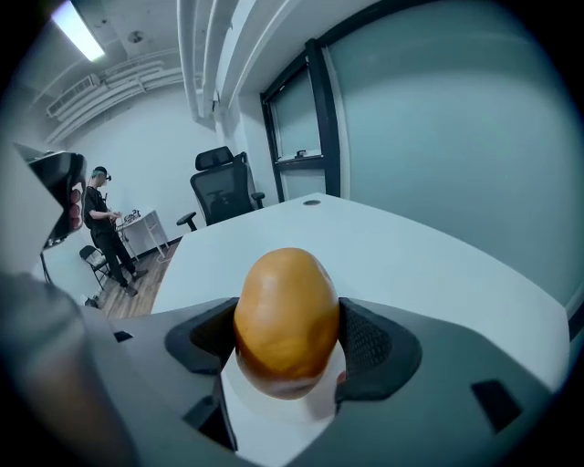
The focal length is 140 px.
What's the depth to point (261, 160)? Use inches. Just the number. 61.4
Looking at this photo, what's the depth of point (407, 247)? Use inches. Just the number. 9.0
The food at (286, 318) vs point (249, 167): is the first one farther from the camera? no
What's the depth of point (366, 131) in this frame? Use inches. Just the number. 25.7
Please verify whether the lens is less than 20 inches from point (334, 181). no
